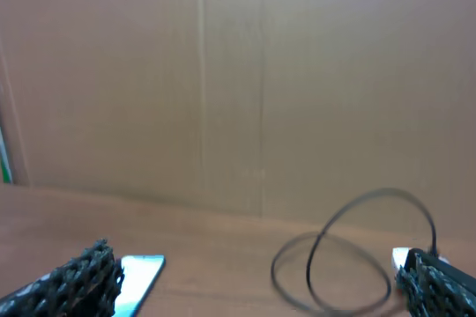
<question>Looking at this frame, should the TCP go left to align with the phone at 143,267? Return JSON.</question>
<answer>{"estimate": true}</answer>
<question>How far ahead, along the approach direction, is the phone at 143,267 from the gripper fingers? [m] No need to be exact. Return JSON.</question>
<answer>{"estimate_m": 0.27}</answer>
